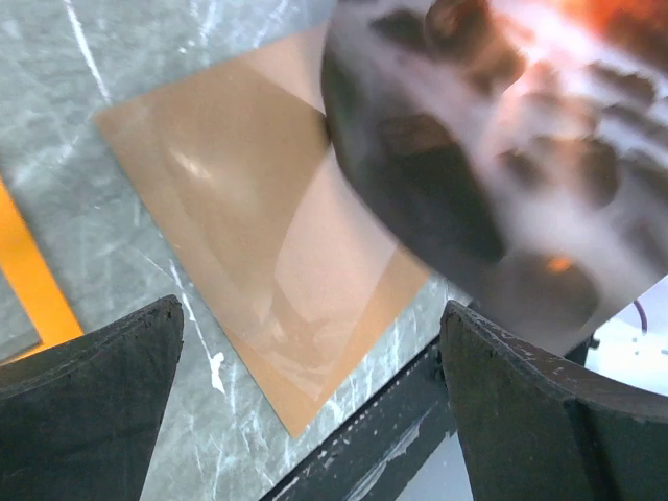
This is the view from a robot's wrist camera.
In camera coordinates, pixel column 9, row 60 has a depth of 10.4 in.
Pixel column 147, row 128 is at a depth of 12.5 in.
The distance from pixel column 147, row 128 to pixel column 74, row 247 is 3.8 in.
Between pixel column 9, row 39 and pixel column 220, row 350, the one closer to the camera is pixel column 9, row 39.
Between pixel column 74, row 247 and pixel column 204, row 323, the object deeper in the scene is pixel column 204, row 323.
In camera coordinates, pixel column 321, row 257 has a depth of 16.8 in.
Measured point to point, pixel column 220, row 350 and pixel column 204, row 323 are 1.1 in apart.
